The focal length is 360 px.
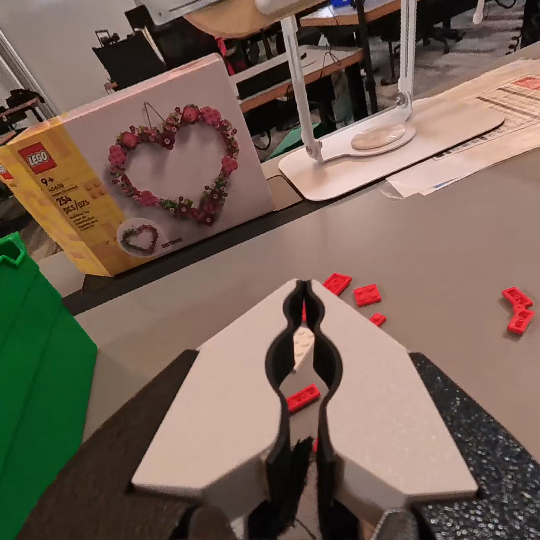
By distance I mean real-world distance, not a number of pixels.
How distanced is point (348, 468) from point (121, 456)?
43mm

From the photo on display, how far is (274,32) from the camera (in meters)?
3.479

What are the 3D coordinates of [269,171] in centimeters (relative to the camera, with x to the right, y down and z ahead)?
(0.3, -12.2, 49.8)

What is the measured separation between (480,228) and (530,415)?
0.154 m

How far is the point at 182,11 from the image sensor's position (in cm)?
31.1

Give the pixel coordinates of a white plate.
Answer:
[303, 348]

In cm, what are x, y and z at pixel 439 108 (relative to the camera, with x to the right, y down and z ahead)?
(21.2, -19.4, 46.5)

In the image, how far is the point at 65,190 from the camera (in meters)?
0.356

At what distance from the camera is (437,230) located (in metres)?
0.279

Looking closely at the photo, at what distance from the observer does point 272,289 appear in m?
0.292

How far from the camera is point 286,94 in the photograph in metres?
1.530

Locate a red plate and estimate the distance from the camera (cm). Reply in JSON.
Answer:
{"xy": [303, 397], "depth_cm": 19.3}

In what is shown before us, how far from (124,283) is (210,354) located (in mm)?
320

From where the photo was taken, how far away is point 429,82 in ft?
10.393

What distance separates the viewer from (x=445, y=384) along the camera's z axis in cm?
8.0
